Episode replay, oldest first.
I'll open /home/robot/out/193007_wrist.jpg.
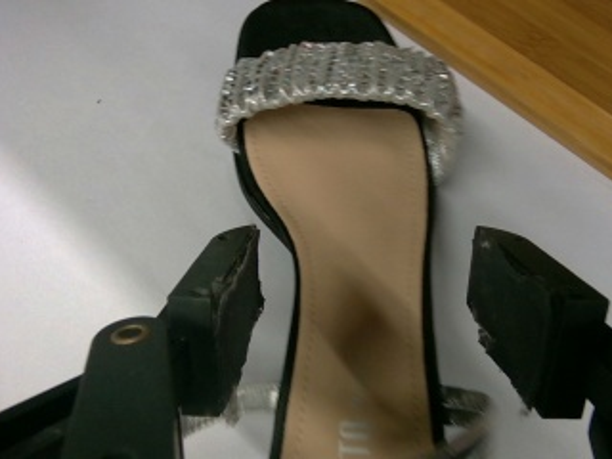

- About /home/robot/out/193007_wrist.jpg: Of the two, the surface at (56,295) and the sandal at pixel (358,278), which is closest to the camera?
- The sandal at pixel (358,278)
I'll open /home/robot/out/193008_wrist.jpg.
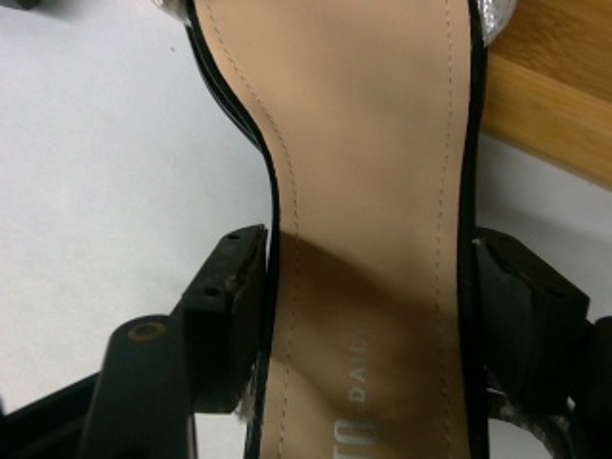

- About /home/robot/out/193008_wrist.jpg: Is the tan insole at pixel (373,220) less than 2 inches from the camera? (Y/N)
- N
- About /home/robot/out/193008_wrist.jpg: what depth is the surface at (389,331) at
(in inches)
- 3.0 inches
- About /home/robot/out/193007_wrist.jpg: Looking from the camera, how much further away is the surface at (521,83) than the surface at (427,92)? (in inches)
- 1.6 inches
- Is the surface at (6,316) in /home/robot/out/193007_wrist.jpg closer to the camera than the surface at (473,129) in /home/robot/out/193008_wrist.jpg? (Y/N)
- N
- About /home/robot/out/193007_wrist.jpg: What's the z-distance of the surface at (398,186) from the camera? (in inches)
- 6.7 inches
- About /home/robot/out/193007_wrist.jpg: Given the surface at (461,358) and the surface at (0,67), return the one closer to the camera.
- The surface at (461,358)
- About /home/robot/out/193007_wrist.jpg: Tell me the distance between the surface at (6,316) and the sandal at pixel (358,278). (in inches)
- 6.1 inches
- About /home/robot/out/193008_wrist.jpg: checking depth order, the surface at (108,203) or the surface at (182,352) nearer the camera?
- The surface at (182,352)
